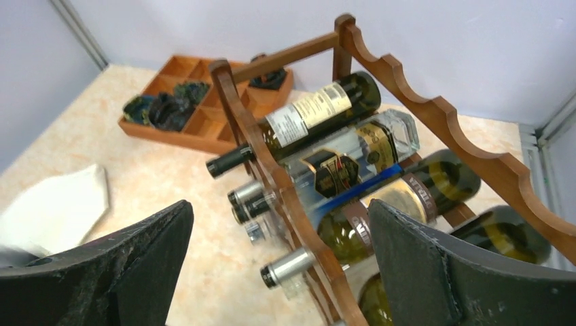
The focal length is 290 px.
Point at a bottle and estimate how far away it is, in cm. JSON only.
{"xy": [344, 101], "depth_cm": 44.6}
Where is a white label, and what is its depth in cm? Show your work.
Position in the image: (284, 119)
Edges: (279, 108), (295, 140)
Size in pixels = √((295 − 279)² + (140 − 108)²) = 36 px
Real size ≈ 5.7 cm
Depth = focal length × real size ÷ size in pixels = 290 × 5.7 ÷ 36 = 45.9 cm
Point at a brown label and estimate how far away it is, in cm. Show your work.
Position in the image: (378, 146)
Edges: (370, 122), (386, 167)
Size in pixels = √((386 − 370)² + (167 − 122)²) = 48 px
Real size ≈ 6.7 cm
Depth = focal length × real size ÷ size in pixels = 290 × 6.7 ÷ 48 = 40.5 cm
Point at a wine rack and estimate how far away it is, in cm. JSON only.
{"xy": [498, 168], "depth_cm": 29.0}
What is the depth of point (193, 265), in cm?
51.9
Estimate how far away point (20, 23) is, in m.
0.692
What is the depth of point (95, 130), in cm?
73.4
